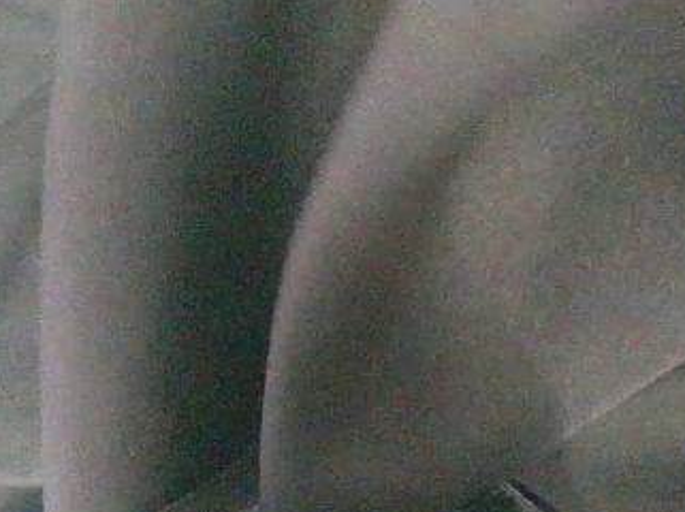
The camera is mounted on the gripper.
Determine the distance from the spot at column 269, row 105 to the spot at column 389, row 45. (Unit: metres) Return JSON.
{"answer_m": 0.020}
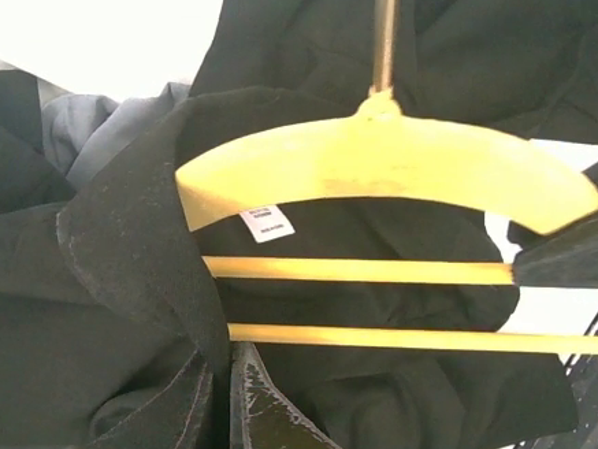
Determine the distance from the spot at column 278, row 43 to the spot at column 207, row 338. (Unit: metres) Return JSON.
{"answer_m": 0.227}
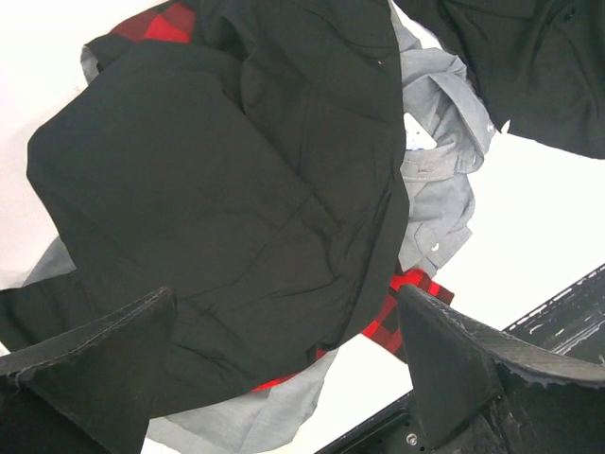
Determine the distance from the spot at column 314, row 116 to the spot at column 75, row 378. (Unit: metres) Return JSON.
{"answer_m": 0.295}
